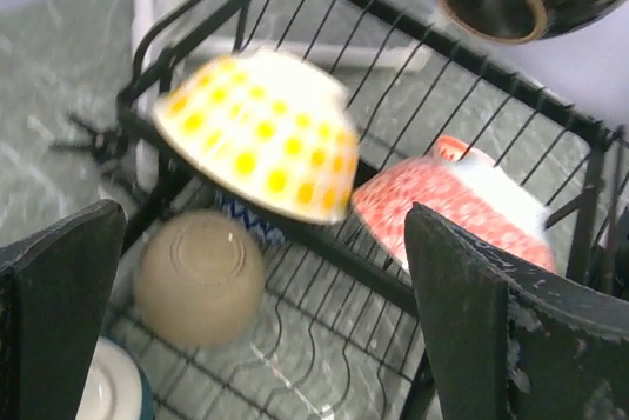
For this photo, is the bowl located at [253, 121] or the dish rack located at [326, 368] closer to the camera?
bowl
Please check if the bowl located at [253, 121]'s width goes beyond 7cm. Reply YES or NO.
YES
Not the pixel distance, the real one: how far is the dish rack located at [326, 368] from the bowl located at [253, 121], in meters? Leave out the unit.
0.314
